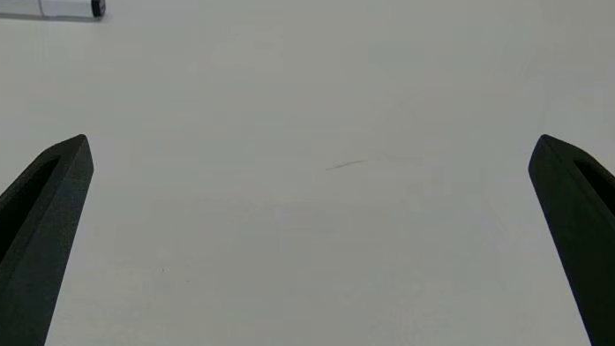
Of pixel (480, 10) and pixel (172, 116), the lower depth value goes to pixel (172, 116).
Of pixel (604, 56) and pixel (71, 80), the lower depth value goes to pixel (71, 80).
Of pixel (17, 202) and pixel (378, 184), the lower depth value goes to pixel (17, 202).
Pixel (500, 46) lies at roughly 17.8 inches from the camera.
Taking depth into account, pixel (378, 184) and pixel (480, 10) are 9.3 inches apart.
